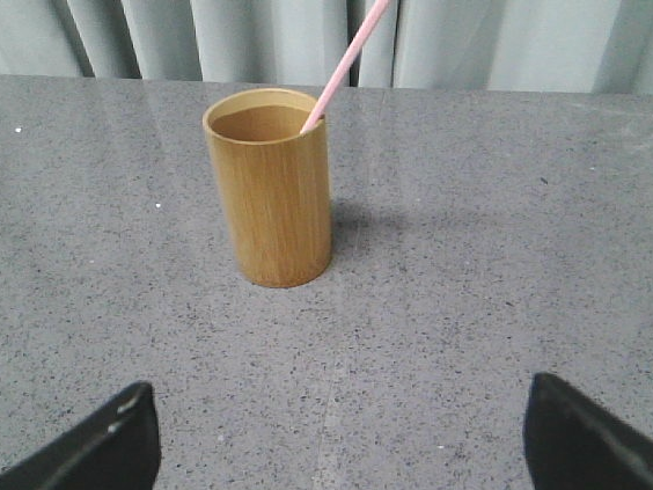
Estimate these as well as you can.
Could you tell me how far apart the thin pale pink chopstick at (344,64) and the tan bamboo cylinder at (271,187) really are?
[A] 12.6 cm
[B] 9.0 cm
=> B
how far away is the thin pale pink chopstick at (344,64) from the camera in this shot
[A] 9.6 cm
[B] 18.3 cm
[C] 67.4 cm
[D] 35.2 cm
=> D
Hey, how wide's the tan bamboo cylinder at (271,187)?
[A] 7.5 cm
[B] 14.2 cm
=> A
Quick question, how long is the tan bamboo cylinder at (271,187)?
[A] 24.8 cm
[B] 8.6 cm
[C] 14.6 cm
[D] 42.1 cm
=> C
